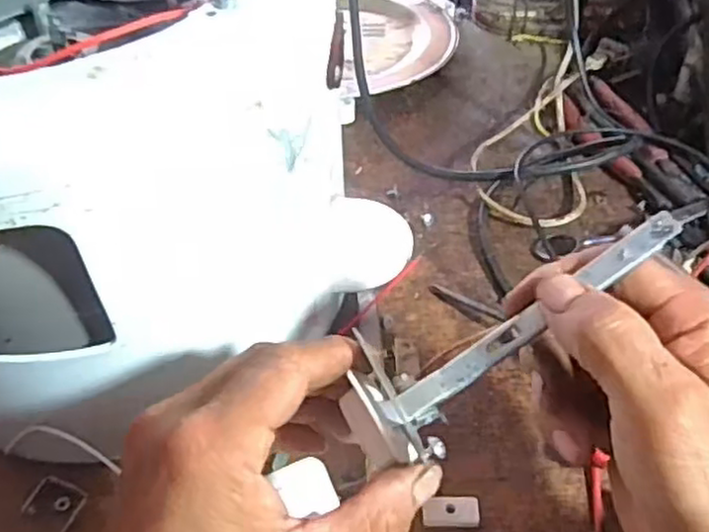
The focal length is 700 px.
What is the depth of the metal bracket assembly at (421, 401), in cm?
26.2
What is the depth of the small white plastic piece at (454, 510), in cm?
32.8
